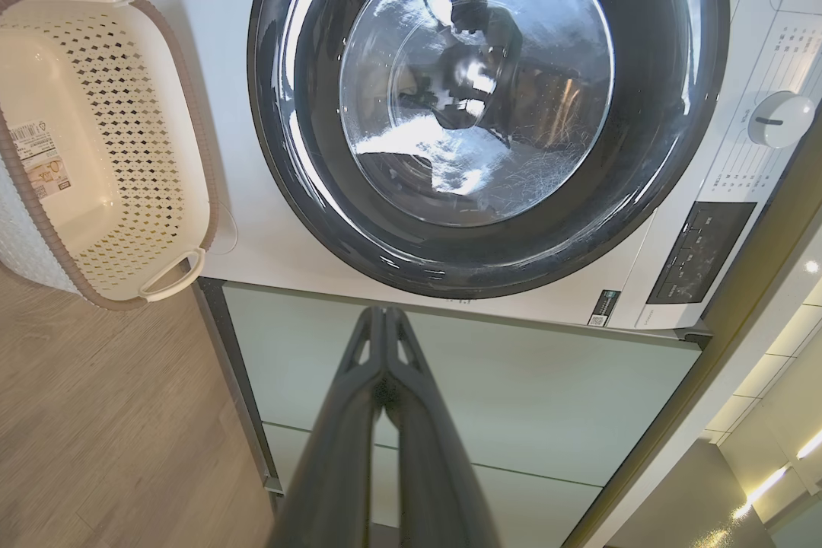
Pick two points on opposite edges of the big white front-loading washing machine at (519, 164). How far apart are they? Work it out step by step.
Actual size ~ 69.7 cm
Edges: (222, 164), (787, 164)
Size in pixels = 787 - 222 = 565 px
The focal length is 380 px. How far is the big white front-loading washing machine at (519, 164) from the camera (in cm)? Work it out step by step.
Distance = focal length * actual size / size in pixels = 380 * 69.7 / 565 = 46.9 cm
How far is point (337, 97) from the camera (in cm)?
45.0
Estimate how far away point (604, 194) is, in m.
0.415
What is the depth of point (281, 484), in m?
1.042
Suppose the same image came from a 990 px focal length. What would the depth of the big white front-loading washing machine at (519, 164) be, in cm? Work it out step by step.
Distance = focal length * actual size / size in pixels = 990 * 69.7 / 565 = 122.1 cm
